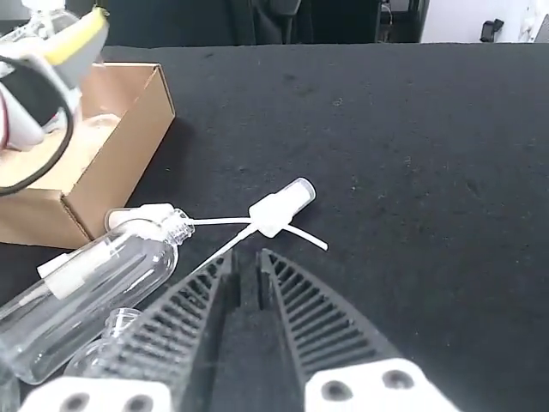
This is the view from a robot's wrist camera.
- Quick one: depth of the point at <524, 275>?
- 21.3 cm from the camera.
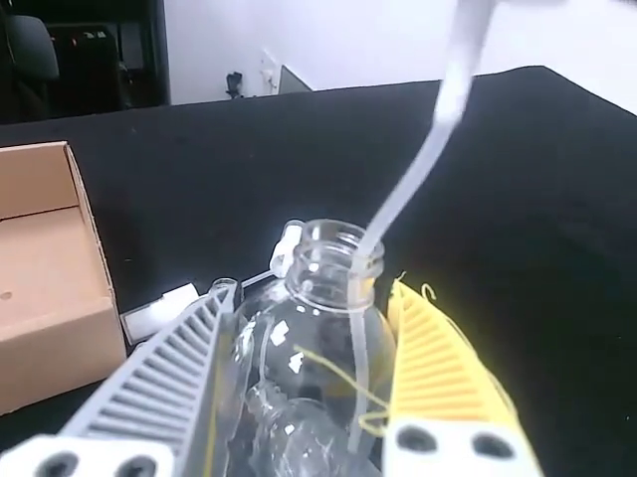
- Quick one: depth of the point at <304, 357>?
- 11.3 cm from the camera.
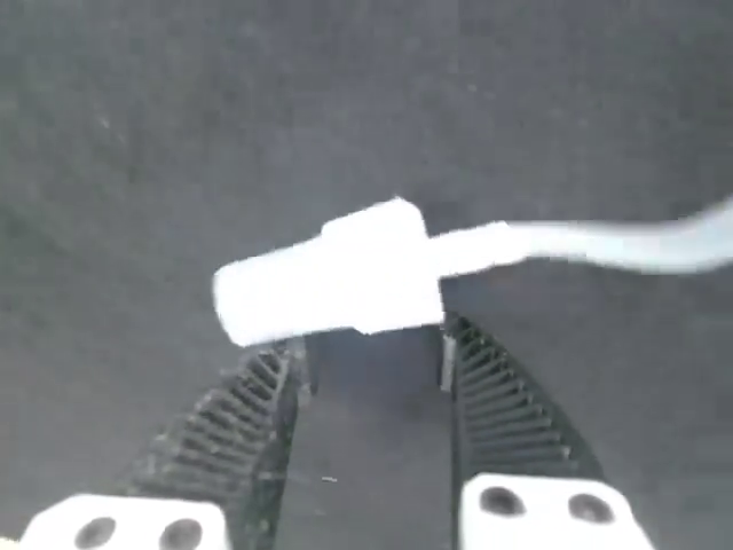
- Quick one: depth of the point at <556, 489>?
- 7.6 cm from the camera.
